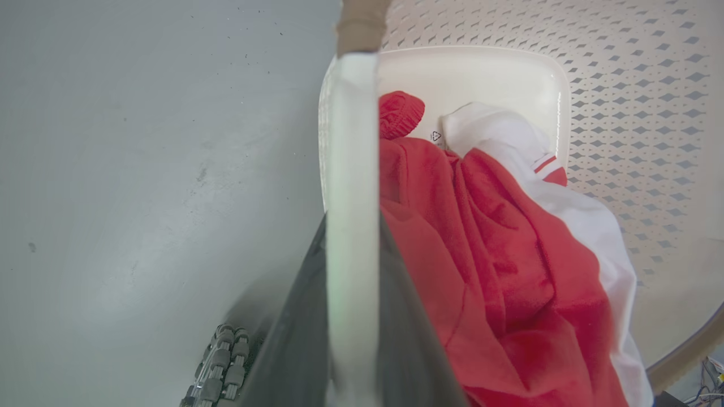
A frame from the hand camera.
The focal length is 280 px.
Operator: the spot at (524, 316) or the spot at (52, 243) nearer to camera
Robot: the spot at (524, 316)
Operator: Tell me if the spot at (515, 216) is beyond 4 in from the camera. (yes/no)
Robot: yes
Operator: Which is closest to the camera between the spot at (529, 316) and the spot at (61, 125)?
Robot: the spot at (529, 316)
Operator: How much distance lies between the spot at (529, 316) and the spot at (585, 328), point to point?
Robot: 1 in
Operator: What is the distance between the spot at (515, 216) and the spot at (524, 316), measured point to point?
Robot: 2 in
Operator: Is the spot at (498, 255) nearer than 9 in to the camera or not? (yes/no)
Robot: yes
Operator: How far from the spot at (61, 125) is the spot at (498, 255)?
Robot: 20 in
